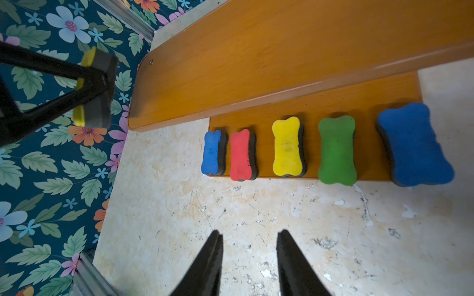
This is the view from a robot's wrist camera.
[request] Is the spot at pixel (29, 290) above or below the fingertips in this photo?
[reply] below
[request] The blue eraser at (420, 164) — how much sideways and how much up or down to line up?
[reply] 15 centimeters right and 1 centimeter up
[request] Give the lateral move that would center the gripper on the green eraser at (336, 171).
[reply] 10 centimeters right
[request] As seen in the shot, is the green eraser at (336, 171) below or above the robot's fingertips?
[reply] above
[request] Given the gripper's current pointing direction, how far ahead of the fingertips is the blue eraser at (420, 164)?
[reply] 6 centimeters
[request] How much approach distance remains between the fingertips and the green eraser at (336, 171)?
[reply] 8 centimeters
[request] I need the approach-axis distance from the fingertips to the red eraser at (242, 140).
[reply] 16 centimeters
